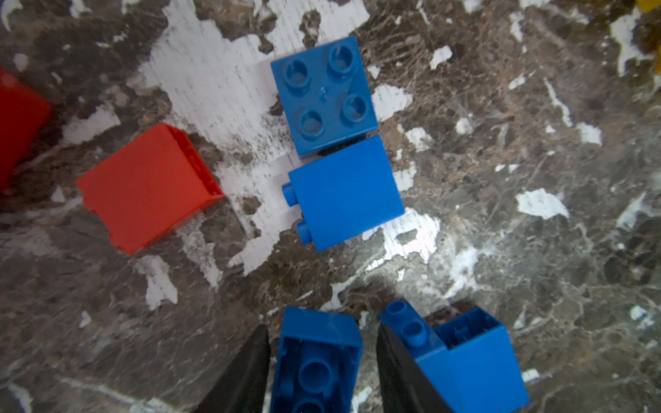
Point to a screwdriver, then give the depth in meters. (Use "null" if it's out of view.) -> null
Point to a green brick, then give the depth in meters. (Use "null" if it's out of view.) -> null
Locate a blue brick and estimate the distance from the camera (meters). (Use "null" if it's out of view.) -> [317, 369], 0.09 meters
